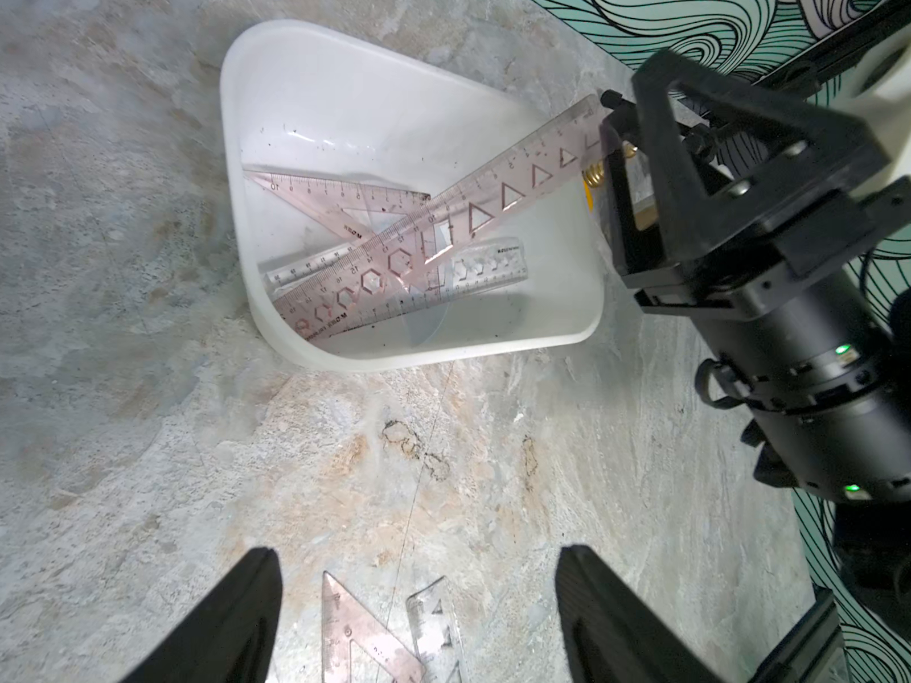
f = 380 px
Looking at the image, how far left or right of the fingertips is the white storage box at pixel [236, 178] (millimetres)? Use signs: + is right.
-73
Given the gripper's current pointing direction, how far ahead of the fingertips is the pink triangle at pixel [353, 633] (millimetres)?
59
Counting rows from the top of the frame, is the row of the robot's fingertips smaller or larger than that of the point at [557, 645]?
smaller
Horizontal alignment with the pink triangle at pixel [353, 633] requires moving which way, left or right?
left
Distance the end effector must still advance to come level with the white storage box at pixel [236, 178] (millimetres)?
103
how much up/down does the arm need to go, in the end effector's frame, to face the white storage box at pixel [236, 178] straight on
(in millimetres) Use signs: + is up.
+75
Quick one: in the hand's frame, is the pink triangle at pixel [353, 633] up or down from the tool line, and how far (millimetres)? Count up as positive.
-137
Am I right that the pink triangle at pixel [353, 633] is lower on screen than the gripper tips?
yes
